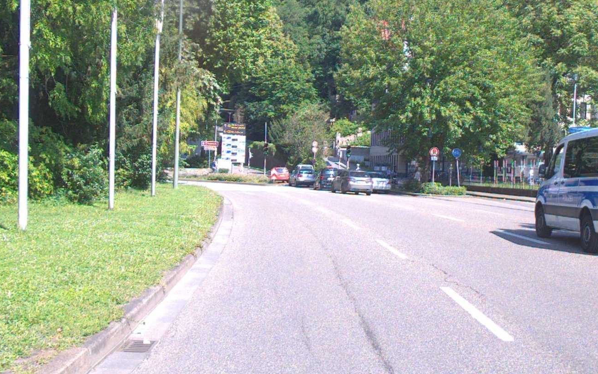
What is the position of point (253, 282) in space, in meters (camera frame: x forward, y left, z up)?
(9.89, 0.60, -1.21)

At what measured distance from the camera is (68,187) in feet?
70.4

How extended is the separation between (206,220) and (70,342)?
1223 centimetres

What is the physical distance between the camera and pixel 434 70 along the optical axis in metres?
48.1

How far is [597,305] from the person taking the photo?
8.27 metres

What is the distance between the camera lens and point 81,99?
22841 mm

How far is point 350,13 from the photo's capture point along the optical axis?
5238 cm

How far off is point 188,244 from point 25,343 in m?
6.45

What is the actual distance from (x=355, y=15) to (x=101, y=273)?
149 ft

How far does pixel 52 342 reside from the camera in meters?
5.65

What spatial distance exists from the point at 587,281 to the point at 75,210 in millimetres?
13259

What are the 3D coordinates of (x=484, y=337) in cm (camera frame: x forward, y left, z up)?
(673, -169, -131)

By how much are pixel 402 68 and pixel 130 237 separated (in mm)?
38403

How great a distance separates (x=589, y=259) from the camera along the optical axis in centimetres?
1258

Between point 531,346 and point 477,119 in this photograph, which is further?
point 477,119

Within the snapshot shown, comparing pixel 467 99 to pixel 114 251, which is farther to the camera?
pixel 467 99

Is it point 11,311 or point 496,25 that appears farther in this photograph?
point 496,25

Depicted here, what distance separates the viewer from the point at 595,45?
65699mm

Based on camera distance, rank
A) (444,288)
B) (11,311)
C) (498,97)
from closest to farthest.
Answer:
(11,311) → (444,288) → (498,97)

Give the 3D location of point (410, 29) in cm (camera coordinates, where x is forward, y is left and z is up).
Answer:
(4780, -727, 977)

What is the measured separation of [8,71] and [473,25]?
3562 centimetres

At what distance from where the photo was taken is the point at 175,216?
18.2 m

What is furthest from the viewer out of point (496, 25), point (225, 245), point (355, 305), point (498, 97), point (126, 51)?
point (496, 25)
